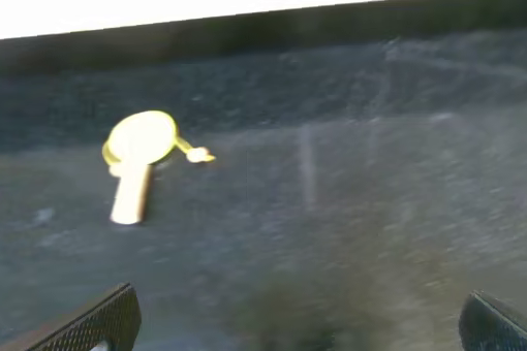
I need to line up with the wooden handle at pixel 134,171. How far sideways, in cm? 13.1 to the left
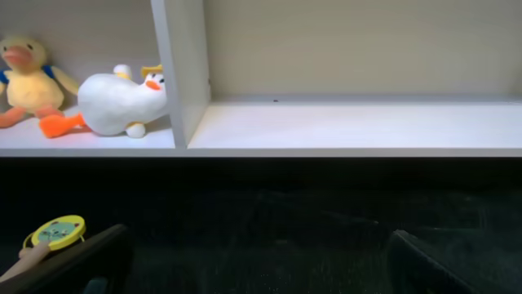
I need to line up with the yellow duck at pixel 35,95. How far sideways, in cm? 32.9 to the left
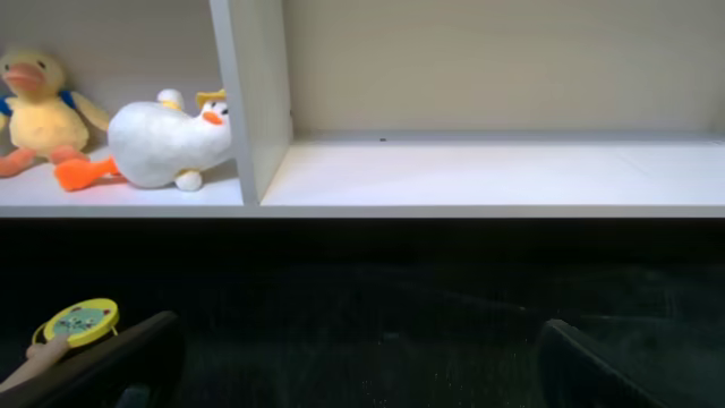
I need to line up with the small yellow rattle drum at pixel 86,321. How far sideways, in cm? 22.0 to the left
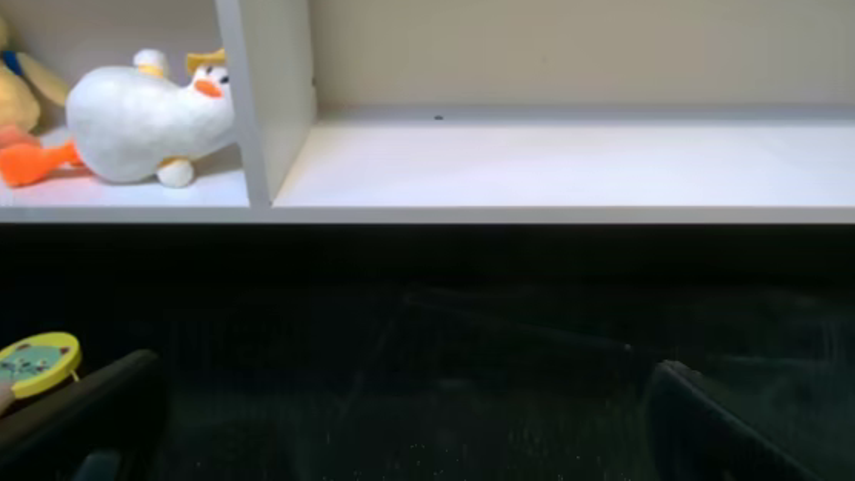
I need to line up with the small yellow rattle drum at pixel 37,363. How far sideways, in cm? 21.9 to the left
